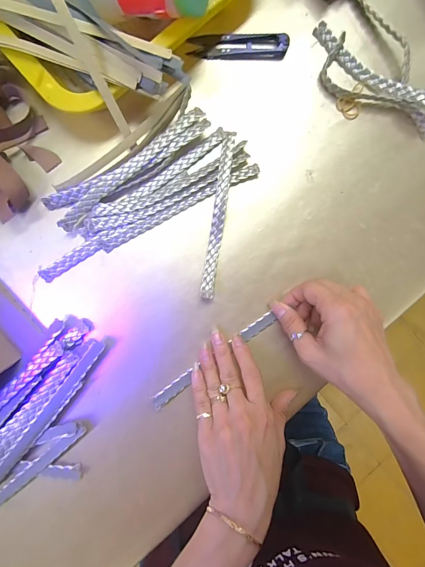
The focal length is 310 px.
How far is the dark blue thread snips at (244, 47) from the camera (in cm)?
30.5
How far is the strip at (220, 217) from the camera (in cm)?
30.1
